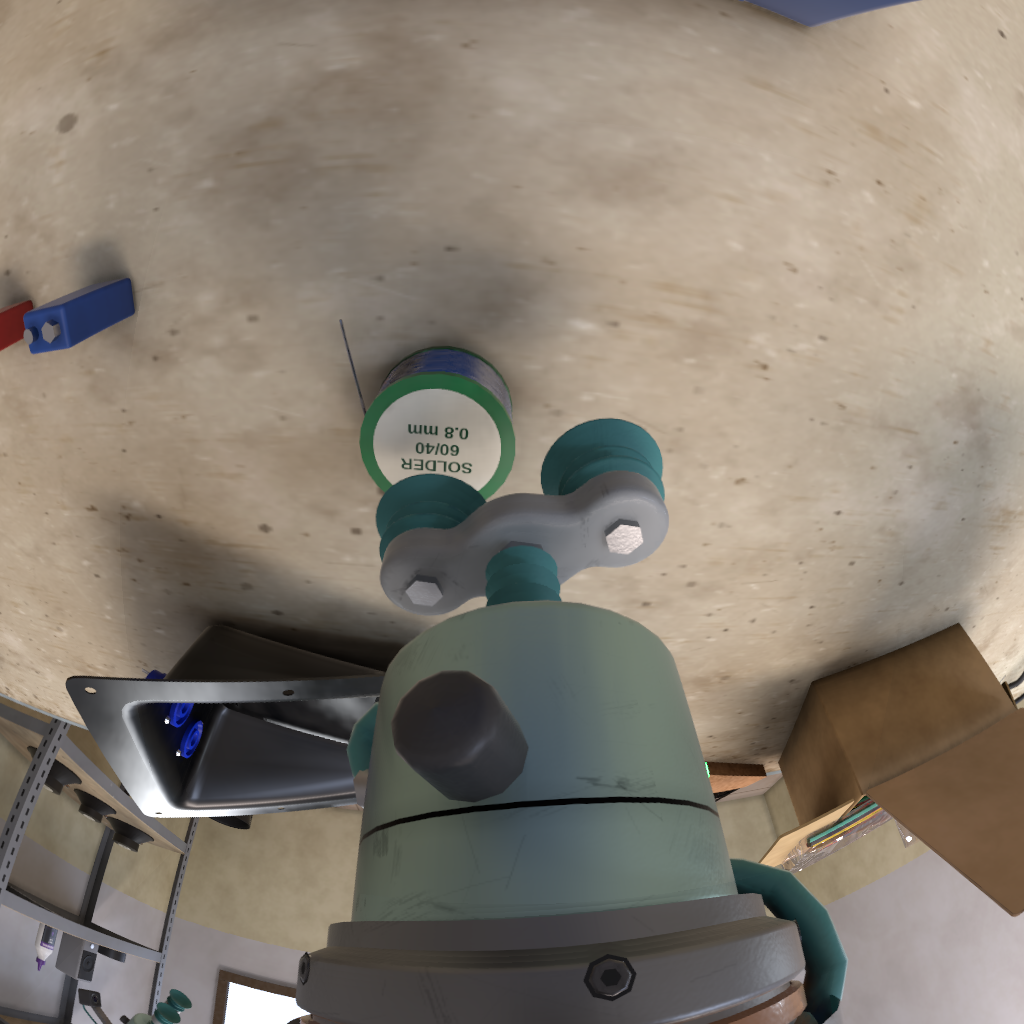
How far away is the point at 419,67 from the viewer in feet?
0.386

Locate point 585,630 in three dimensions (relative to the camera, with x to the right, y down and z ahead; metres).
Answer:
(0.010, 0.016, 0.065)

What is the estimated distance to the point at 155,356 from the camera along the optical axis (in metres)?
0.170

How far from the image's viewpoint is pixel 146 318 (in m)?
0.160

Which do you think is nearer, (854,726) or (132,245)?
(132,245)

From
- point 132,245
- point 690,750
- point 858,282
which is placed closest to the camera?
point 690,750

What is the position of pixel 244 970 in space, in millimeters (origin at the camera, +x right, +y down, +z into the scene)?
(-1203, 2061, 1330)

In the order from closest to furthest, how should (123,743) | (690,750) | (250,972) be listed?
(690,750)
(123,743)
(250,972)

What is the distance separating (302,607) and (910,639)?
45.3 centimetres

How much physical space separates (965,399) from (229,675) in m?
0.426

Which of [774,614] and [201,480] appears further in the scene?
[774,614]

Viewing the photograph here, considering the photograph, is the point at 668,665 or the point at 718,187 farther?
the point at 718,187

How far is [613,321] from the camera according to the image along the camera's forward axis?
0.573 feet

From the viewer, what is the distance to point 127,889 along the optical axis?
1.226m

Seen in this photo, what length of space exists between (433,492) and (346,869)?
257.7cm

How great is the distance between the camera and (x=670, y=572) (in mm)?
249

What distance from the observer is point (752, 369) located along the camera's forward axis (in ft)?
0.609

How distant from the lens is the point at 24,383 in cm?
16.6

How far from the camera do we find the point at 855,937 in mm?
1262

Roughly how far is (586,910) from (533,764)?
0.017 m

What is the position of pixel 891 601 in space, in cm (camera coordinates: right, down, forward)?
(27.0, 6.4, 28.0)

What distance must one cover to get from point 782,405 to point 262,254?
222 mm

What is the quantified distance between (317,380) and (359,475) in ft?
0.151
